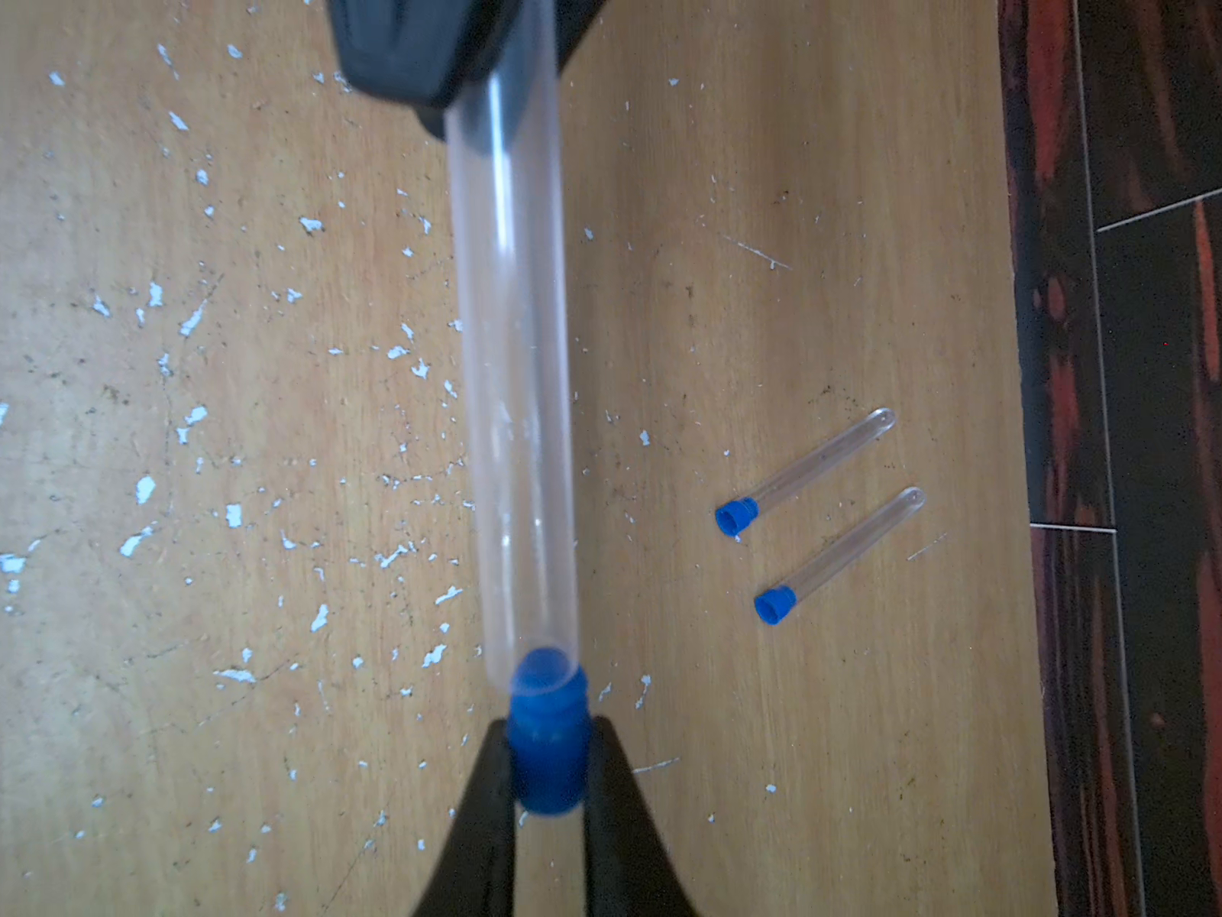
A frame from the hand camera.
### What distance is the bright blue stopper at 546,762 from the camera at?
about 8.3 cm

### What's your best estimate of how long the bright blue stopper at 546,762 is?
about 2.7 cm

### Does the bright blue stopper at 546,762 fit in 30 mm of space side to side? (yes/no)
yes

